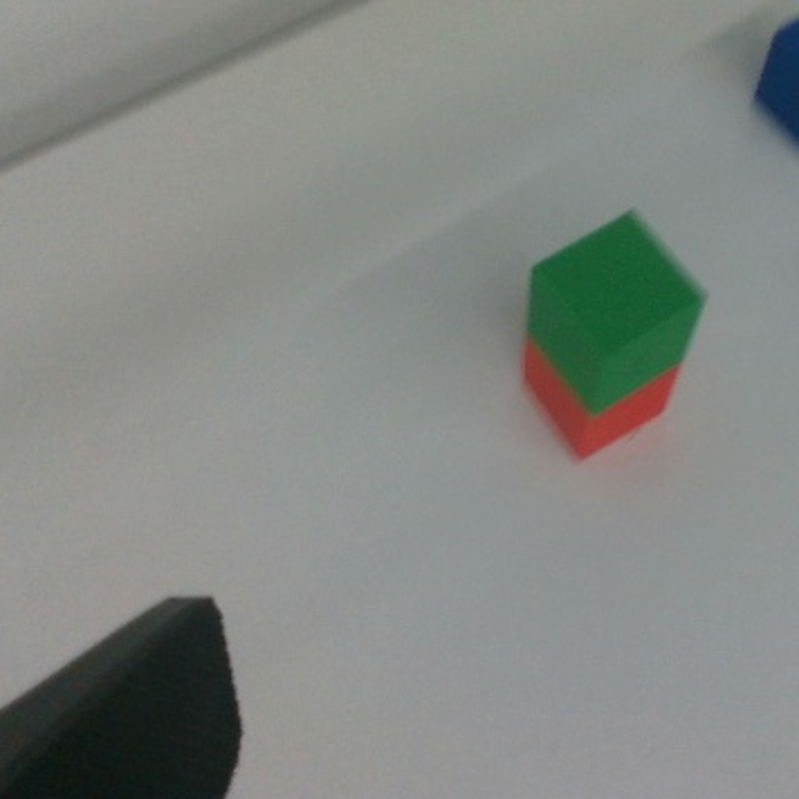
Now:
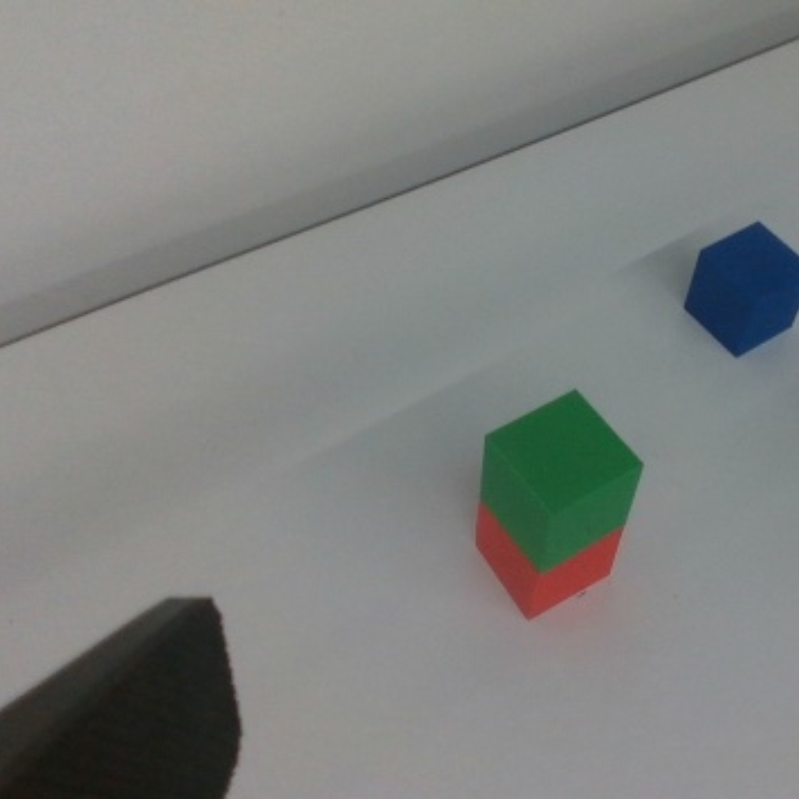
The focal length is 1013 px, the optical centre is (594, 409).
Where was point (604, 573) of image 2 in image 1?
[660, 411]
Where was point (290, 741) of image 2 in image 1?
[335, 589]
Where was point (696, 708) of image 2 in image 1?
[762, 553]
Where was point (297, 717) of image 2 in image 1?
[341, 564]
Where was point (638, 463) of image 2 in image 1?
[700, 295]
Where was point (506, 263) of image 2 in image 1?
[549, 54]
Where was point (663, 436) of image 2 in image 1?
[728, 255]
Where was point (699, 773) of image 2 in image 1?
[764, 621]
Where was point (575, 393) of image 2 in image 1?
[632, 214]
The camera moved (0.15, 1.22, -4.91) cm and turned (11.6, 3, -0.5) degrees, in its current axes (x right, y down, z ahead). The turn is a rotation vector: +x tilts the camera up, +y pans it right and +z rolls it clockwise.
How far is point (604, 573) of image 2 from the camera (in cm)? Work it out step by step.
Same point in image 1: (660, 411)
Lens distortion: small
Corrected for the turn = (660, 411) rotated by (-11.6, -3, 0.5) degrees = (607, 619)
Parallax in y = 619 - 573 = 46 px
Pixels from centre = 619 - 409 = 210 px
Depth = (focal length * move down - pixels from centre * move ahead) / parallax = (1013 * 1.22 - 210 * (-4.91)) / 46 = (1235.86 - (-1031.1)) / 46 = 2266.96 / 46 = 49.3 cm
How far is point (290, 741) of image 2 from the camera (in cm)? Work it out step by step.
Same point in image 1: (335, 589)
Lens distortion: small
Corrected for the turn = (335, 589) rotated by (-11.6, -3, 0.5) degrees = (257, 814)
Parallax in y = 814 - 741 = 73 px
Pixels from centre = 814 - 409 = 405 px
Depth = (focal length * move down - pixels from centre * move ahead) / parallax = (1013 * 1.22 - 405 * (-4.91)) / 73 = (1235.86 - (-1988.55)) / 73 = 3224.41 / 73 = 44.2 cm
